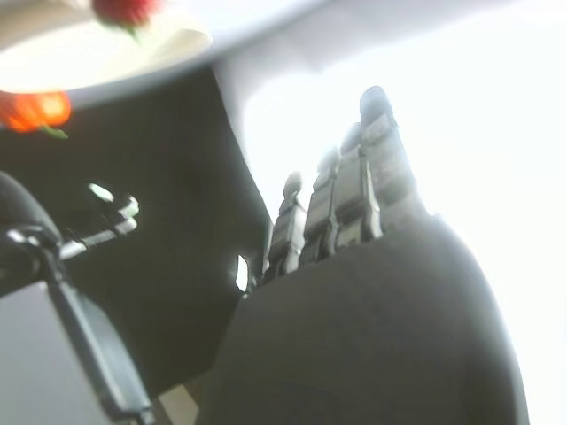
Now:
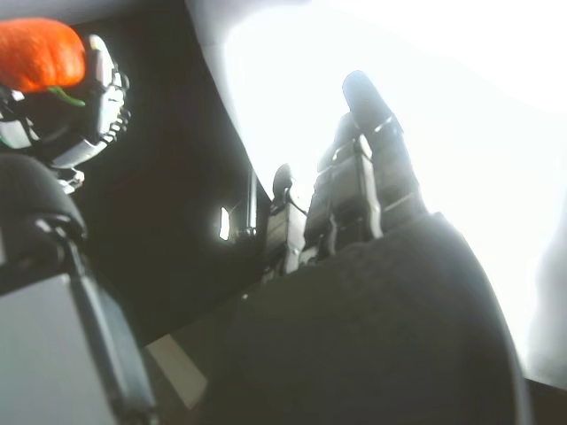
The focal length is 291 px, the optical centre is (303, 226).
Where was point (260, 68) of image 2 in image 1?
[277, 129]
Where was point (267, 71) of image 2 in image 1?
[283, 131]
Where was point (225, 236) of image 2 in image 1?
[243, 288]
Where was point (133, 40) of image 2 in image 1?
[165, 106]
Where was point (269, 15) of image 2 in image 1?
[285, 85]
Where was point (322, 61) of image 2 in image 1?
[332, 123]
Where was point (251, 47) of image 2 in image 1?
[269, 111]
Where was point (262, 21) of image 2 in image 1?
[279, 90]
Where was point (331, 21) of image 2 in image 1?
[340, 90]
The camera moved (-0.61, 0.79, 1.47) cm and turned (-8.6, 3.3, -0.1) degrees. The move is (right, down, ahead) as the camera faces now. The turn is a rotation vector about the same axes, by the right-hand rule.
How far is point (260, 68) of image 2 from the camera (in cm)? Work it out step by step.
In image 1: (277, 129)
Lens distortion: small
Corrected for the turn = (277, 129) rotated by (8.6, -3.3, 0.1) degrees = (258, 77)
Disparity in y = 77 - 68 = 9 px, too small to triangulate
Depth ≈ 52.6 cm
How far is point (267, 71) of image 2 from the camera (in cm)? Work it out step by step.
In image 1: (283, 131)
Lens distortion: small
Corrected for the turn = (283, 131) rotated by (8.6, -3.3, 0.1) degrees = (264, 79)
Disparity in y = 79 - 71 = 8 px, too small to triangulate
Depth ≈ 51.8 cm
